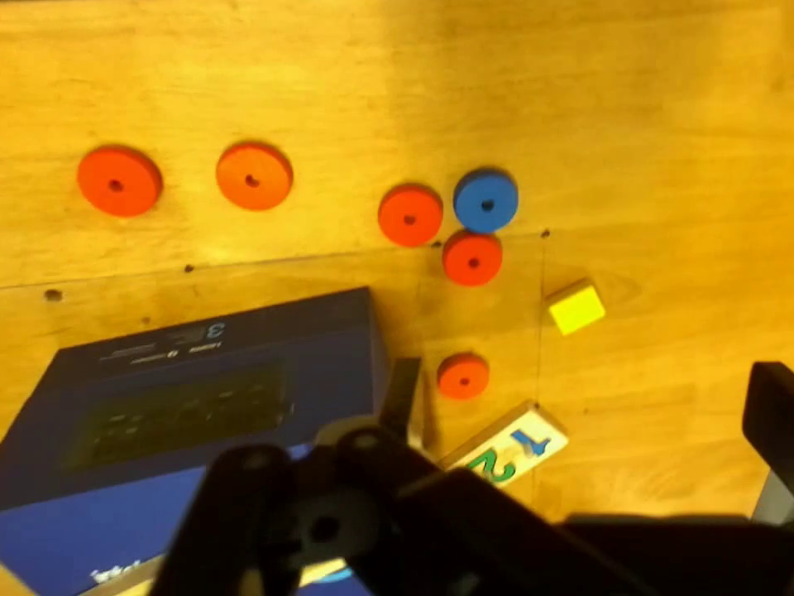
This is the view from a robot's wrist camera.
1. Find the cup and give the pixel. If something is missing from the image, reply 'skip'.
skip
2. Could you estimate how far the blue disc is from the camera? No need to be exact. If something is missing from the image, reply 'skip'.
About 355 mm.
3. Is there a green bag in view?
No.
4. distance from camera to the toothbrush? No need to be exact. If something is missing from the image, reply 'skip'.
skip
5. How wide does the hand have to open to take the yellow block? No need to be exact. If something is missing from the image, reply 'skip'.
About 35 mm.
